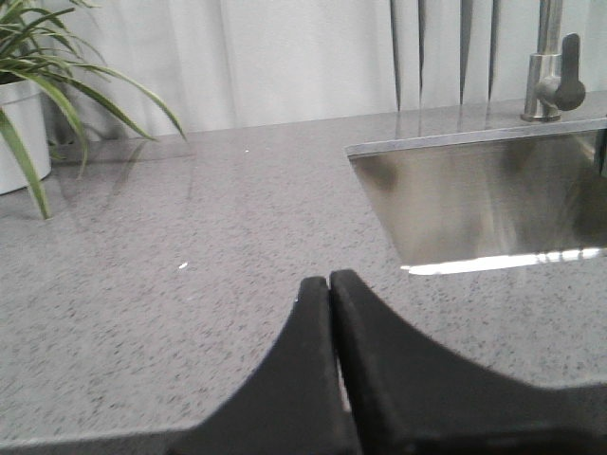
Of the spot at pixel (392, 272) and the spot at pixel (356, 153), the camera is closer to the spot at pixel (392, 272).
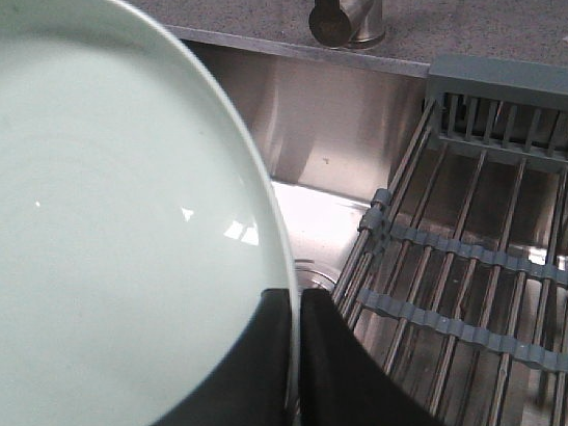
Of the drying rack seen at (506, 277) and the spot at pixel (88, 302), the camera is closer to the spot at pixel (88, 302).
